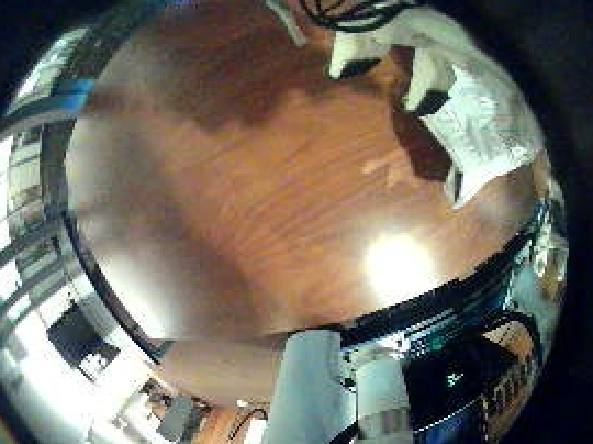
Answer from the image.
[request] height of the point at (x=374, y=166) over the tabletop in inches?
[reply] Its height is 0.0in.
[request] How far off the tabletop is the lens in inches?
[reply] The camera is at 5.8in.
